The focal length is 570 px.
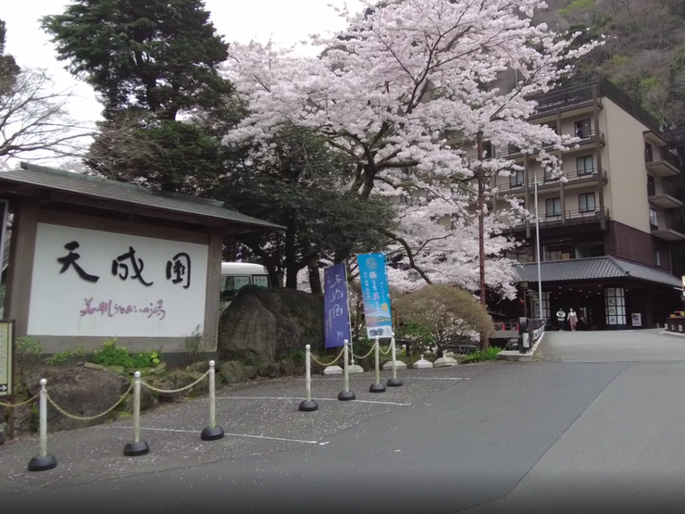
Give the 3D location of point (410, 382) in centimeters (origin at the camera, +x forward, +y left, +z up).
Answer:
(1172, -141, -259)

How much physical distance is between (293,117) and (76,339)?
8.05 m

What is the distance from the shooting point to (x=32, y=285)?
391 inches

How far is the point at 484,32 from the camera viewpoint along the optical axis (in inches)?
577

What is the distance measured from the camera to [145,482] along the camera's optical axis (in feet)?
19.4

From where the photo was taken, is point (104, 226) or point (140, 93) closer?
point (104, 226)

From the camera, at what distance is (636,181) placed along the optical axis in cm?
4166

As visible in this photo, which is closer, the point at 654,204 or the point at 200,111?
the point at 200,111

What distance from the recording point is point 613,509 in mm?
4753

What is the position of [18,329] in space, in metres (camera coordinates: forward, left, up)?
(9.65, 5.56, -1.24)

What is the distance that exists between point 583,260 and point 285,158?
29.8 metres

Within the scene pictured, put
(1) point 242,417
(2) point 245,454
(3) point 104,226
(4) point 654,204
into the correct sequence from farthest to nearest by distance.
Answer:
(4) point 654,204 → (3) point 104,226 → (1) point 242,417 → (2) point 245,454

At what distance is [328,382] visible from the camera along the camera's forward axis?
481 inches

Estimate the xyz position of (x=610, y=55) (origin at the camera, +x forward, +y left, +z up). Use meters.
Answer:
(56.83, -26.77, 20.16)

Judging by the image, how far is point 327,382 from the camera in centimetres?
1239

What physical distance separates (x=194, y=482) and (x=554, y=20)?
197ft

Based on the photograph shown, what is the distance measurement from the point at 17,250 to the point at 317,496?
7.56 m

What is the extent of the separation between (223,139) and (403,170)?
7256 millimetres

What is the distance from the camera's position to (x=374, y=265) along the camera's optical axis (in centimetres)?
1342

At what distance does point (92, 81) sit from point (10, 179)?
6.30 metres

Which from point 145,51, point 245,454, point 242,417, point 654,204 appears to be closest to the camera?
point 245,454

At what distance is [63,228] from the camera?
10.5 m
